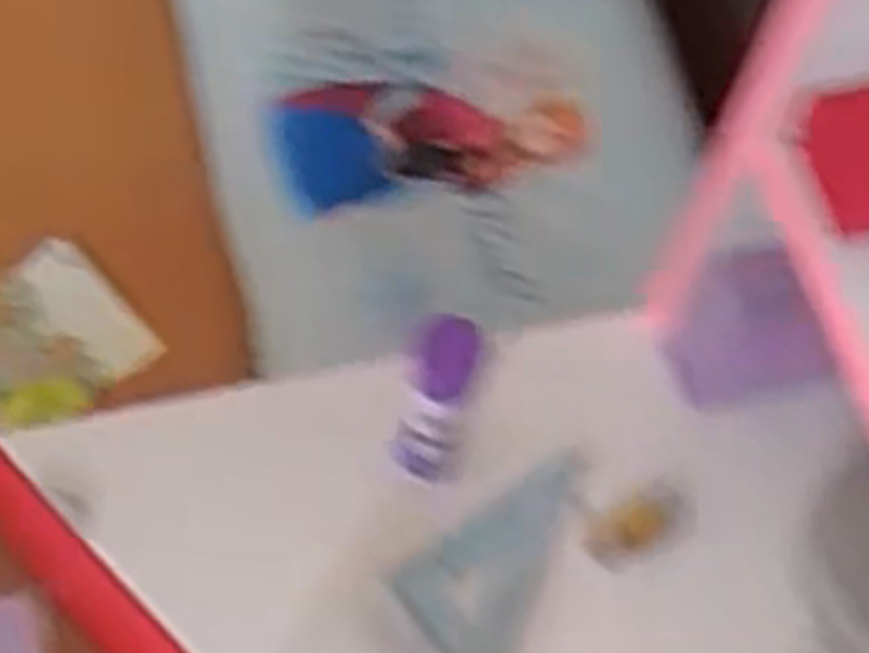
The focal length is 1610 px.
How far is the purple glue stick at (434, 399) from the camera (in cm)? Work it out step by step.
Edge pixels: (461, 316), (412, 478)
Physical size ≈ 7.5 cm
Size in pixels = √((461 - 412)² + (478 - 316)²) = 169 px
Distance = focal length · physical size / size in pixels = 1610 · 7.5 / 169 = 71.4 cm
